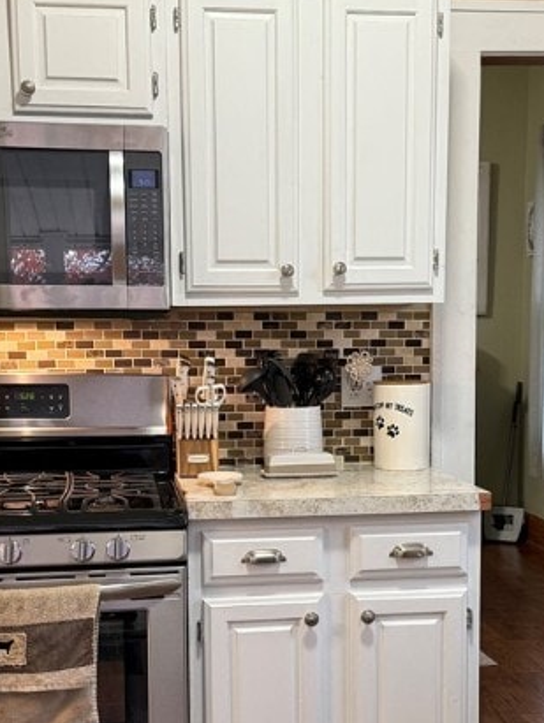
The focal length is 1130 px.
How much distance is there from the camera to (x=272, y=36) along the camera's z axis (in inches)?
108

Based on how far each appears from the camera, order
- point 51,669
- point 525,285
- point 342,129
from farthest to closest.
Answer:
1. point 525,285
2. point 342,129
3. point 51,669

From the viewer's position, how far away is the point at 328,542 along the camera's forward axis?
2560mm

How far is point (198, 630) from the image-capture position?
2.51m

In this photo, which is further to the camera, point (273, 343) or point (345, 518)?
point (273, 343)

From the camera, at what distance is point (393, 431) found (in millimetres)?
2894

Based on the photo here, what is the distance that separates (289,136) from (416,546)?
40.3 inches

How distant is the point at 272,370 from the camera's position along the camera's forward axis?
292 centimetres

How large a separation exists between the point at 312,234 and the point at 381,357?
50cm

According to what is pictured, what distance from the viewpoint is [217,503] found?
2487mm

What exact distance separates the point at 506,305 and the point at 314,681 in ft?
14.3

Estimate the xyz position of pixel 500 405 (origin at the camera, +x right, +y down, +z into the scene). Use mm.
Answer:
(1332, 258, 6565)

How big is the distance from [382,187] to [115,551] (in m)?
1.10

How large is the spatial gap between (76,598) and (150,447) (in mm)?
658

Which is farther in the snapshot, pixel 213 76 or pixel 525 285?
pixel 525 285

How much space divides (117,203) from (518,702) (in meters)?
2.22

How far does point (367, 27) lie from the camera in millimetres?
2771

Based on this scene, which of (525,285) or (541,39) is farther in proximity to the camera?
(525,285)

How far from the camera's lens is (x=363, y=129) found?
2.79 metres

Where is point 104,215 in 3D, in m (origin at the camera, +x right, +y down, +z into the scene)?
(-0.39, -0.34, 2.70)

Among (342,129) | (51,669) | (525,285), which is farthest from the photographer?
(525,285)

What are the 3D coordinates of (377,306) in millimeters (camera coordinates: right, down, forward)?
(290, -148, 3124)

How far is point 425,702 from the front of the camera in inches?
102
